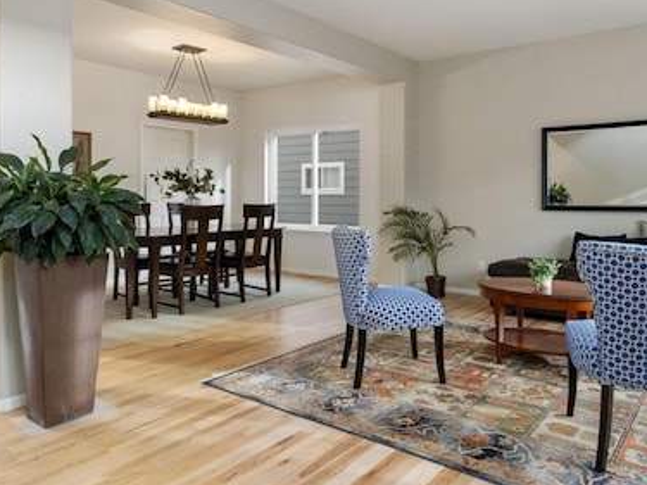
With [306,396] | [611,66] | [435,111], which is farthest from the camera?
[435,111]

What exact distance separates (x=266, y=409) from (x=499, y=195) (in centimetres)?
378

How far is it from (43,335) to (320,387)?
4.56ft

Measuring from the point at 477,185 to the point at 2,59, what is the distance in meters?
4.43

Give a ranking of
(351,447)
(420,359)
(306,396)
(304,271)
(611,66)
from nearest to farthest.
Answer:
(351,447)
(306,396)
(420,359)
(611,66)
(304,271)

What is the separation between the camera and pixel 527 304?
3.14 meters

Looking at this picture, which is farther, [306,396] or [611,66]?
[611,66]

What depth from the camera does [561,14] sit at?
4.24 meters

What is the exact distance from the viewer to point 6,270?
2796mm

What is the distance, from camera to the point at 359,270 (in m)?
2.97

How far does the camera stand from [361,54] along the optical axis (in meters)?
5.18

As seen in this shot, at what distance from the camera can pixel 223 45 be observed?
5693 millimetres

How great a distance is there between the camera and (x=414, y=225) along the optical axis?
578 cm

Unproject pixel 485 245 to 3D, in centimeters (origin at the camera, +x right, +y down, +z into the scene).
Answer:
(181, 3, 560)

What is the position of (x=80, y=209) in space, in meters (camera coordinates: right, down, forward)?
(-1.05, -0.15, 2.40)

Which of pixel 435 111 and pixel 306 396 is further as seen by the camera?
pixel 435 111

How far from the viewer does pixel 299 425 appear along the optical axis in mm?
2529

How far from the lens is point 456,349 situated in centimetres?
368

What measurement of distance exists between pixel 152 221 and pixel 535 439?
595cm

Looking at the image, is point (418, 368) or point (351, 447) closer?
point (351, 447)

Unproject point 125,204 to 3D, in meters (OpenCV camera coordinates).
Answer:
(-0.95, -0.19, 2.62)

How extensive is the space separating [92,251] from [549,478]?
2.15 metres

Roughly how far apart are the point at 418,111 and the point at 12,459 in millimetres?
5091
